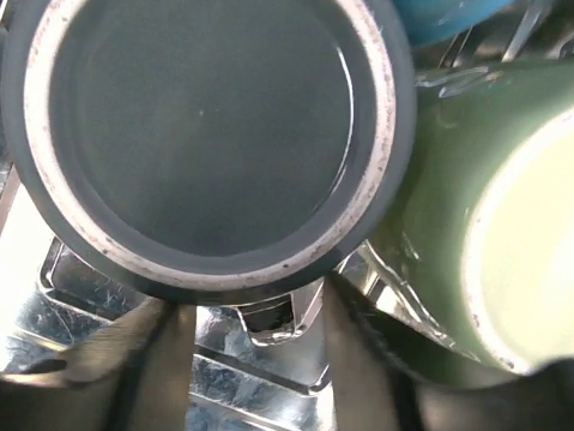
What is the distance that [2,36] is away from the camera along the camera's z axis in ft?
0.518

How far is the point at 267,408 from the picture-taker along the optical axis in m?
0.209

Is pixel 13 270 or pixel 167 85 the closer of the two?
pixel 167 85

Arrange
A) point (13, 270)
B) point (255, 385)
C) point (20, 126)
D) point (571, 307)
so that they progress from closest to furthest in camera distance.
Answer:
1. point (20, 126)
2. point (571, 307)
3. point (13, 270)
4. point (255, 385)

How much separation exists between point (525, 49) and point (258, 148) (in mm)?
143

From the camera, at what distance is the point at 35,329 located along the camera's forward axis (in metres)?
0.186

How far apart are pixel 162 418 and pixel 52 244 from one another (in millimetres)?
109

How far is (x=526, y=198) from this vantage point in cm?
10.1

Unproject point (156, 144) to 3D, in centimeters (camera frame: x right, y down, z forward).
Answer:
(-2.5, -1.4, 9.0)

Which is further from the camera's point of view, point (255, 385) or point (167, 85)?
point (255, 385)

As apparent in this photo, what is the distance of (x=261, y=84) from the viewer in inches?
3.52

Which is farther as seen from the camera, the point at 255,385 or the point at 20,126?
the point at 255,385

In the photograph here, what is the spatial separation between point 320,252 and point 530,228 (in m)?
0.046

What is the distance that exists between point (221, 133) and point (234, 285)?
1.21 inches

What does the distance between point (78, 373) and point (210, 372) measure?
138 mm

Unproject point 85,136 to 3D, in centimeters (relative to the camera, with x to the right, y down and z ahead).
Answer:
(-3.8, -1.5, 8.7)

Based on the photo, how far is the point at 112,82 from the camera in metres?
0.086

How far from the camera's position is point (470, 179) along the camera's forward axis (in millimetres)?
102

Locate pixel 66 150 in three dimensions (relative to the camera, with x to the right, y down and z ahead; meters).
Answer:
(-0.042, -0.012, 0.087)

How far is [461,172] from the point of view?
104 millimetres

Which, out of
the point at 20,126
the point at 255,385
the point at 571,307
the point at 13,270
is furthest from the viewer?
the point at 255,385

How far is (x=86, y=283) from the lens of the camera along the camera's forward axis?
184mm

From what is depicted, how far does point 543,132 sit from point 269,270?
2.47 inches
